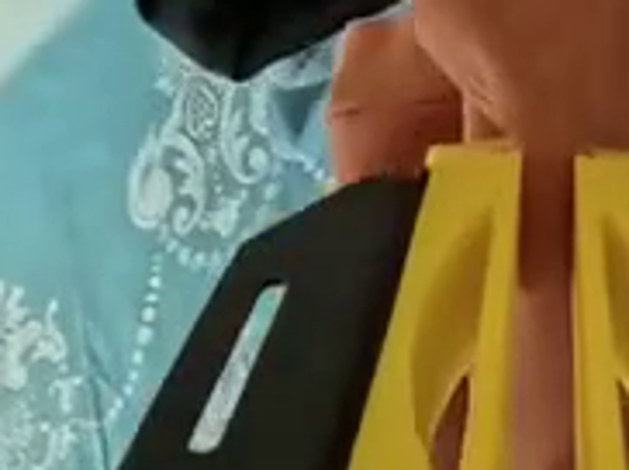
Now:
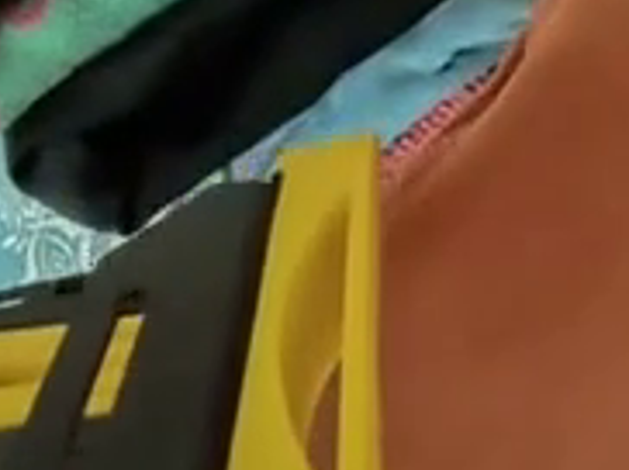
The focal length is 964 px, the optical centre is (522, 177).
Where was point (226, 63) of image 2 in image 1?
out of view
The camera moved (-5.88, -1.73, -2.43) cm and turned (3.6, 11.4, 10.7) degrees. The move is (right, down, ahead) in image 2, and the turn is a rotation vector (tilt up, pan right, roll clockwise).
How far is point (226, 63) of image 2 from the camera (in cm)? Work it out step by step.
Match in image 1: out of view, so can't triangulate
Depth ≈ 60.1 cm
